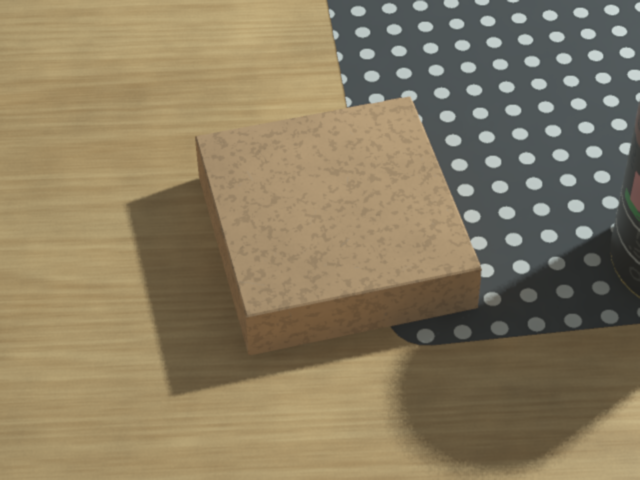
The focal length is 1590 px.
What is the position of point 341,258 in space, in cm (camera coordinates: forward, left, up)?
(73.0, -1.0, -0.8)

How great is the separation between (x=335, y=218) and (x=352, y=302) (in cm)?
4.6

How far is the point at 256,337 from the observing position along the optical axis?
0.723 metres

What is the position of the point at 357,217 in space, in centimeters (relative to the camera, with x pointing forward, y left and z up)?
(74.6, -1.8, 1.1)

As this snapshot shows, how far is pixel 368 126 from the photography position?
78.5 cm

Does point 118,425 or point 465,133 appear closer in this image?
point 118,425

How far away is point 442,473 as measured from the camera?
2.269 feet

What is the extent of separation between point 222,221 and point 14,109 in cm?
15.9

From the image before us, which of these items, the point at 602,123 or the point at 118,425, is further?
the point at 602,123

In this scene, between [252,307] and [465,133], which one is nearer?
[252,307]

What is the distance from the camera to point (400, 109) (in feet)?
2.598

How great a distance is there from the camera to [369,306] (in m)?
0.726

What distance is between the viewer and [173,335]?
741mm

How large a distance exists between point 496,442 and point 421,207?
0.119 m

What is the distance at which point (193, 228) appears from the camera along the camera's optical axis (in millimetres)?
783

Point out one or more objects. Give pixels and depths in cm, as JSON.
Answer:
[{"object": "box", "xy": [335, 225], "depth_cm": 74.3}]

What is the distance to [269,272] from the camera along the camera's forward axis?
72.5cm

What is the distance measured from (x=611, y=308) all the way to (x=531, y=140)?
0.113m
